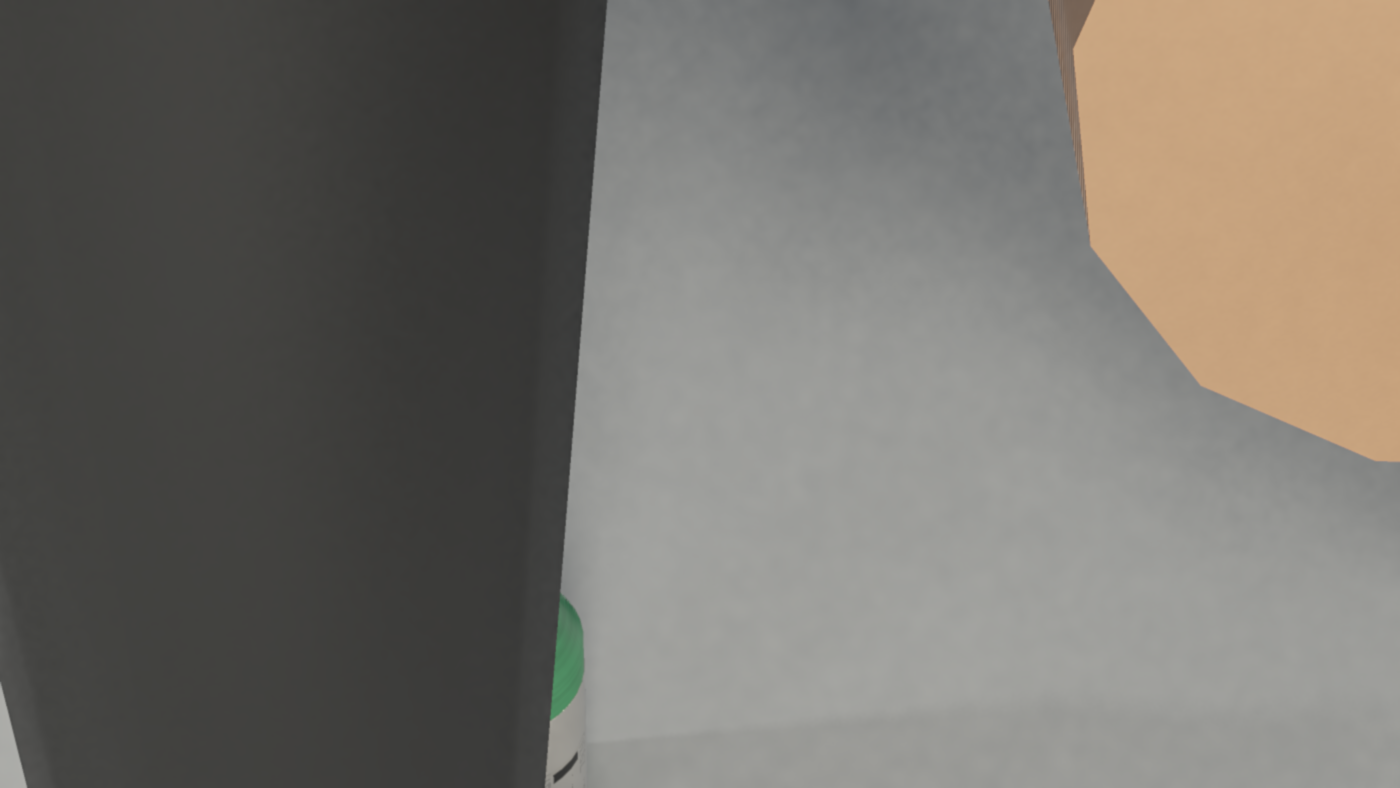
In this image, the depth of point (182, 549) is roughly 21 centimetres.
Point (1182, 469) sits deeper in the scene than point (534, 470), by 50 centimetres.
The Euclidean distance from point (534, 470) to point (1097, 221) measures 8 centimetres.
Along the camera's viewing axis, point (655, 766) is 63 centimetres out.
